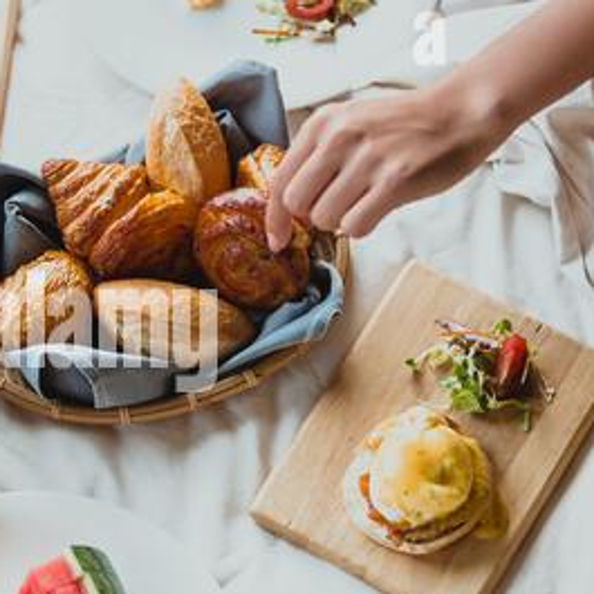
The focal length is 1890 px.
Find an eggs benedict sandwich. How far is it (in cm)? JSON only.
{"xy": [420, 485], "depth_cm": 118.0}
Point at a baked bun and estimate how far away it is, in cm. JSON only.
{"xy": [171, 321], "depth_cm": 123.1}
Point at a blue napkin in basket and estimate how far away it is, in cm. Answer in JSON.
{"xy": [32, 227], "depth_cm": 127.5}
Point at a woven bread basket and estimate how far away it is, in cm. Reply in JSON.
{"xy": [140, 411], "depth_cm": 125.0}
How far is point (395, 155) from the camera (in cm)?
116.4
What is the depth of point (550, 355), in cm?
125.0
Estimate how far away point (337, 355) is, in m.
1.281
